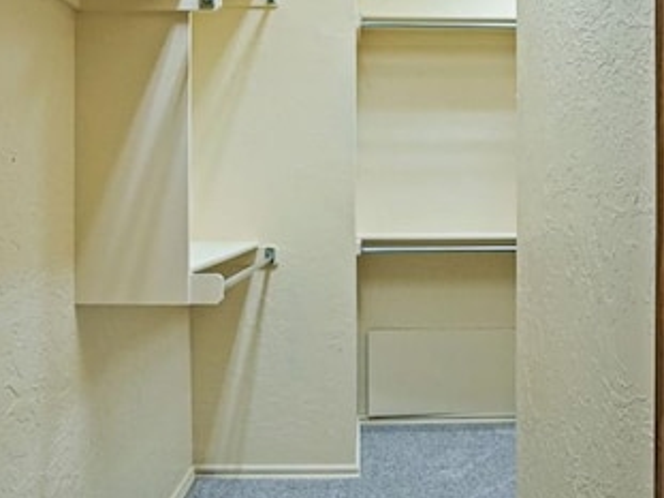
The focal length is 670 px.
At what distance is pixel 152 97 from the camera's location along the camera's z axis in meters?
1.70

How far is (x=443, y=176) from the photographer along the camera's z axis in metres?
3.28

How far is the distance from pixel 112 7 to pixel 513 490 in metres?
2.12

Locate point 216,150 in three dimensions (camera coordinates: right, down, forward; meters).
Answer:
(-0.45, -0.40, 2.71)

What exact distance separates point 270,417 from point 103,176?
141 cm

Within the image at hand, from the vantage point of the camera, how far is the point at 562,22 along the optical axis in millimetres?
1467

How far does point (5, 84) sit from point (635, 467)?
4.54 ft

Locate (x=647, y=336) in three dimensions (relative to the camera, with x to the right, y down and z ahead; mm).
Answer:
(528, 145, 1076)

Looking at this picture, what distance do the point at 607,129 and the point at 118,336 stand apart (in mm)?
1416

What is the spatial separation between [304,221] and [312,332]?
45 centimetres

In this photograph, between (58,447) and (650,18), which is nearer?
(650,18)

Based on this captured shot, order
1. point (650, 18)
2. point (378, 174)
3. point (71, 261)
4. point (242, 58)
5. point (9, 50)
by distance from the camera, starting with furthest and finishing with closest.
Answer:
point (378, 174), point (242, 58), point (71, 261), point (9, 50), point (650, 18)

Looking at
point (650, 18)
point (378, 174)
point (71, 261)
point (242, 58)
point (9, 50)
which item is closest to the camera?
point (650, 18)

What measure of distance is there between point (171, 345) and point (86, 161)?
0.98 meters

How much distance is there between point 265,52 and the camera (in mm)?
2662

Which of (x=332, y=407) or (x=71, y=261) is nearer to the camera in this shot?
(x=71, y=261)

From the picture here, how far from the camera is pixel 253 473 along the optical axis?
2.77 meters

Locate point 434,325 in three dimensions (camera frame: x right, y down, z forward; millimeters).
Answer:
(515, 376, 3289)

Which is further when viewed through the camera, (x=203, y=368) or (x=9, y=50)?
(x=203, y=368)

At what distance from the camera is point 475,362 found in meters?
3.27

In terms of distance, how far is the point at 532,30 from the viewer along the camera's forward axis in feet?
5.66

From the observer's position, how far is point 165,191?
172 cm

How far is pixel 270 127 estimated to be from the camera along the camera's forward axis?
2.68 m
